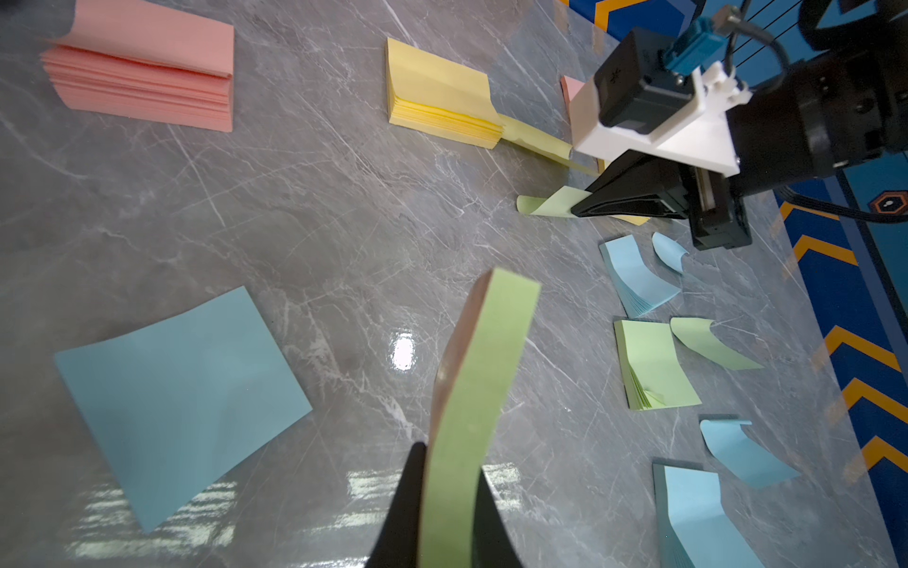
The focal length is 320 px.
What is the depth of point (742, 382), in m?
0.38
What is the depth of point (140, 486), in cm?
13.0
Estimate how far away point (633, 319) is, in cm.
32.5
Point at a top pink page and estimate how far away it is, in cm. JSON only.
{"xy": [137, 30], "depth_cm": 19.2}
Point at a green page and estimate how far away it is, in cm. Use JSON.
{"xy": [663, 387], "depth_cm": 29.6}
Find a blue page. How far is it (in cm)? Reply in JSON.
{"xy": [187, 391], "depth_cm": 15.4}
